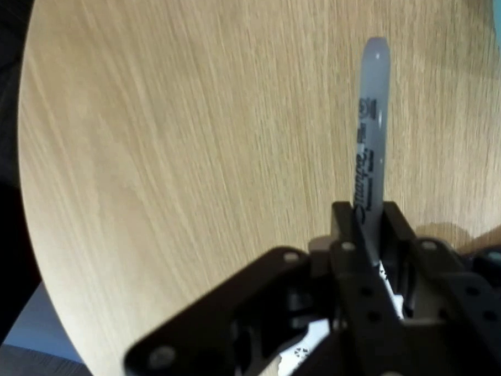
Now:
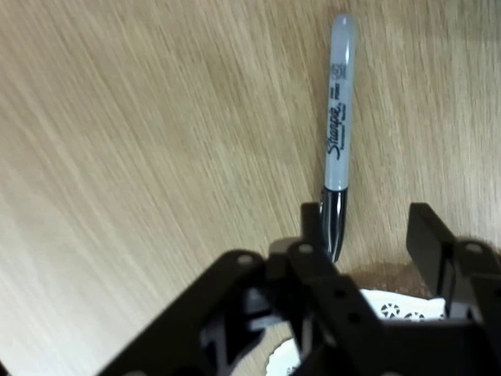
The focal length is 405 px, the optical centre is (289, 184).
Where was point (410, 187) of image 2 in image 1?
[411, 178]
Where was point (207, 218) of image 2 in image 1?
[250, 180]
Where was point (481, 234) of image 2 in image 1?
[460, 224]
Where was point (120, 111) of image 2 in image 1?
[201, 87]
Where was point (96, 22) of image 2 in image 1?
[200, 18]
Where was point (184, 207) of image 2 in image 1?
[233, 169]
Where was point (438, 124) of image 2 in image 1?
[440, 132]
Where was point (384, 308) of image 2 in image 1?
hidden
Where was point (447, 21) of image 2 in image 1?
[458, 58]
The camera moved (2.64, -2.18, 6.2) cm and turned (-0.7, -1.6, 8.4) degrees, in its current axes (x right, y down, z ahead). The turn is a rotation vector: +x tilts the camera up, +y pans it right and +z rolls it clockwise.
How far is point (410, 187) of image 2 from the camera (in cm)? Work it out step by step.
Same point in image 1: (411, 178)
Lens distortion: small
Without the rotation = (411, 178) rotated by (0.7, 1.6, -8.4) degrees = (421, 154)
Disparity in y = 154 − 187 = -33 px
Pixels from centre = 154 − 184 = -30 px
Depth = (focal length × move down − pixels from centre × move ahead) ÷ disparity = (405 × (-2.18) − (-30) × 6.2) ÷ (-33) = (-882.9 − (-186)) ÷ (-33) = -696.9 ÷ (-33) = 21.1 cm
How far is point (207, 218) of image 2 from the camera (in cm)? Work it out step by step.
Same point in image 1: (250, 180)
Lens distortion: small
Without the rotation = (250, 180) rotated by (0.7, 1.6, -8.4) degrees = (261, 180)
Disparity in x = 261 − 207 = 54 px
Pixels from centre = 261 − 289 = -28 px
Depth = (focal length × move right − pixels from centre × move ahead) ÷ disparity = (405 × 2.64 − (-28) × 6.2) ÷ 54 = (1069.2 − (-173.6)) ÷ 54 = 1242.8 ÷ 54 = 23.0 cm
